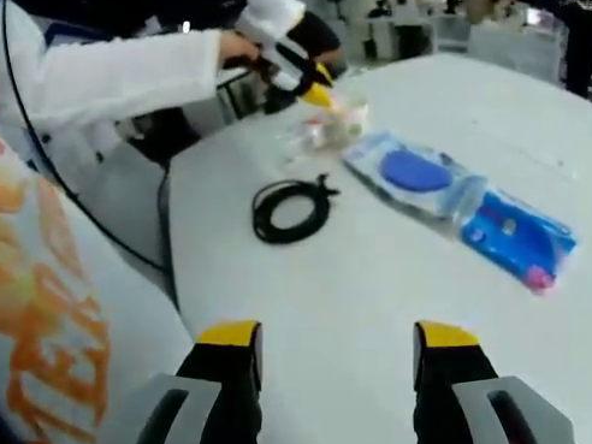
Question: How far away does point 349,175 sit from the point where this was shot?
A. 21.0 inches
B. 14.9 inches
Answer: B

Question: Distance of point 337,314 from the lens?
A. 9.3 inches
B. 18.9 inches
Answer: A

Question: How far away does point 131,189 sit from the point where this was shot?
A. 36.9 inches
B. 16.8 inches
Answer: B

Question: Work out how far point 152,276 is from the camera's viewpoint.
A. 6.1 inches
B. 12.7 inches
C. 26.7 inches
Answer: B

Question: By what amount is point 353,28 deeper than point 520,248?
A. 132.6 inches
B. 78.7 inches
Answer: A

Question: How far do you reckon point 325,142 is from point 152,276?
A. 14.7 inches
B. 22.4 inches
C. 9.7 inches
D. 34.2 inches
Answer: A

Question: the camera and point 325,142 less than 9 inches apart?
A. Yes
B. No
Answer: B

